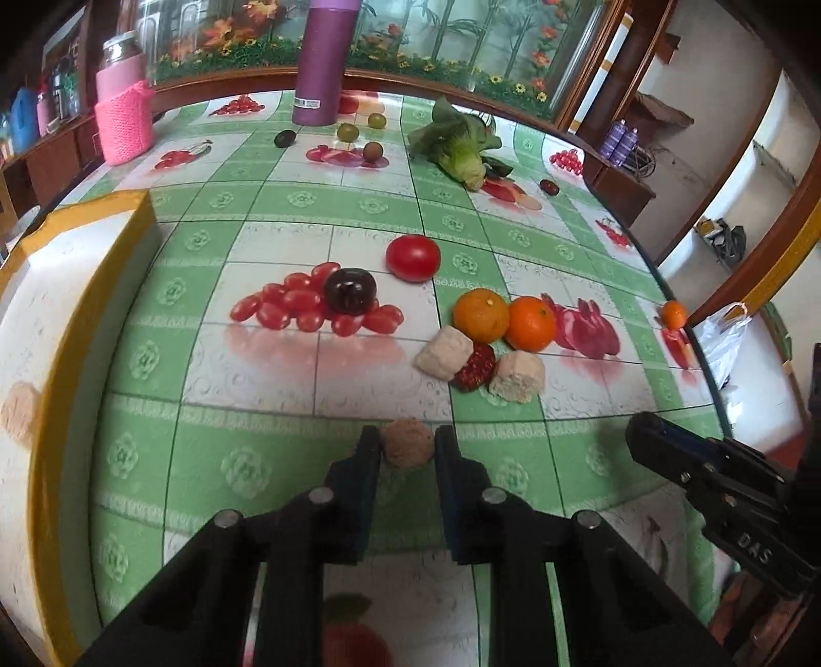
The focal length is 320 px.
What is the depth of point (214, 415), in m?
0.123
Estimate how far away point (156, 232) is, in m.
0.152
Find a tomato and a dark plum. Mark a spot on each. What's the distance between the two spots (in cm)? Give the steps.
Tomato: at (413, 258), depth ≈ 17.6 cm
Dark plum: at (352, 291), depth ≈ 15.7 cm
Offset in the image plane ≈ 3.9 cm
Depth offset = 17.6 − 15.7 = 1.9 cm
Distance = √(offset in the image plane² + depth offset²) = √(3.9² + 1.9²) = 4.3 cm
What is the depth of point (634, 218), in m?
1.182
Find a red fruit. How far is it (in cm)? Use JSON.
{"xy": [475, 367], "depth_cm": 15.2}
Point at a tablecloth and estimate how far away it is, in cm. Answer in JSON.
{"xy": [288, 206], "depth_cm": 21.1}
